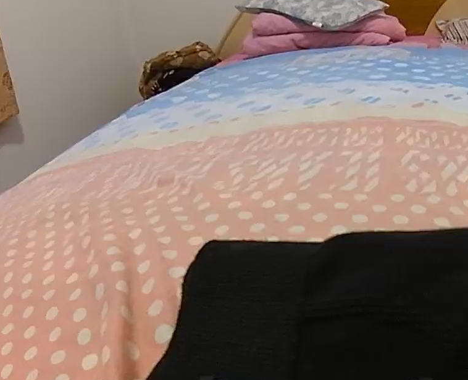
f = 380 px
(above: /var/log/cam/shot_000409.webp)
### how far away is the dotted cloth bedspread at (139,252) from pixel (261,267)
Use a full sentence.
The real-world distance between pixel (261,267) and the dotted cloth bedspread at (139,252) is approximately 92 millimeters.

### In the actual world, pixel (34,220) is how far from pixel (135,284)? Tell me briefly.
The Euclidean distance from pixel (34,220) to pixel (135,284) measures 216 millimeters.

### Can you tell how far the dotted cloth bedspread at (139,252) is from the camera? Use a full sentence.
The dotted cloth bedspread at (139,252) has a depth from the camera of 241 millimeters.

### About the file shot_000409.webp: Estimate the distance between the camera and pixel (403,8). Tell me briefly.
Pixel (403,8) appears at a camera distance of 1548 millimeters.

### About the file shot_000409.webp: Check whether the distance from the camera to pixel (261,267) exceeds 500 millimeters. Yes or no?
No.

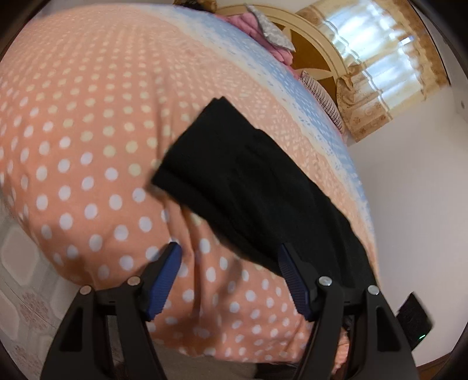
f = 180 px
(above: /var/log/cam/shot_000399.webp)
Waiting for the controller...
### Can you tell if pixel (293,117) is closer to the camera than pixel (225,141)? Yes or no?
No.

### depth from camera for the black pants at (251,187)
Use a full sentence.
The black pants at (251,187) appear at a camera distance of 176 millimeters.

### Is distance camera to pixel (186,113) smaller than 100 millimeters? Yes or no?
No.

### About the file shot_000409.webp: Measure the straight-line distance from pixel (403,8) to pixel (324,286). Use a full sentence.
Taking depth into account, pixel (403,8) and pixel (324,286) are 1817 millimeters apart.

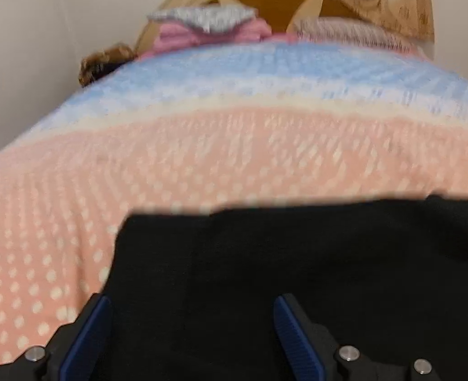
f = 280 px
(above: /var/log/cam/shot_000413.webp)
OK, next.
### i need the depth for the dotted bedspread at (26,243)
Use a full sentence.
The camera sees the dotted bedspread at (26,243) at a depth of 206 millimeters.

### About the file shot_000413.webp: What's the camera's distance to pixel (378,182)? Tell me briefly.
The image puts pixel (378,182) at a depth of 246 millimeters.

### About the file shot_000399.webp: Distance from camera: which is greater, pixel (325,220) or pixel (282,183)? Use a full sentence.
Between pixel (325,220) and pixel (282,183), the greater distance from the camera belongs to pixel (325,220).

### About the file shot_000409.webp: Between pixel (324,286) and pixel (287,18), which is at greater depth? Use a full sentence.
Of pixel (324,286) and pixel (287,18), the one farther from the camera is pixel (287,18).

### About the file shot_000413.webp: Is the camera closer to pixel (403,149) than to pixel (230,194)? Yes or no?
No.

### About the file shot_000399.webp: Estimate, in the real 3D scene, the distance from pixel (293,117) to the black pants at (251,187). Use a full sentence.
A straight line from pixel (293,117) to the black pants at (251,187) would be 360 millimeters long.

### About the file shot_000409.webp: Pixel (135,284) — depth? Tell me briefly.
Pixel (135,284) appears at a camera distance of 208 millimeters.

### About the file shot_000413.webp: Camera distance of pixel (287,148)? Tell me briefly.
By my estimate, pixel (287,148) is 306 millimeters from the camera.

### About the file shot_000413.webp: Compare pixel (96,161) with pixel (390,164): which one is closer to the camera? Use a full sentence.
Of pixel (390,164) and pixel (96,161), the one nearer the lens is pixel (390,164).

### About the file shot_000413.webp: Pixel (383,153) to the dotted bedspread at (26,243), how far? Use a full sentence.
Pixel (383,153) and the dotted bedspread at (26,243) sit about 388 millimeters from each other.

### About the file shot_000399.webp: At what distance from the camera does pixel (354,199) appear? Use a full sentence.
Seen from the camera, pixel (354,199) lies at a depth of 612 millimeters.

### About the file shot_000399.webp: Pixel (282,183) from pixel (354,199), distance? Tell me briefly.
Pixel (282,183) and pixel (354,199) are 606 millimeters apart.

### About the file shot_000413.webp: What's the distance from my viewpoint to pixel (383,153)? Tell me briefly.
In camera coordinates, pixel (383,153) has a depth of 289 millimeters.

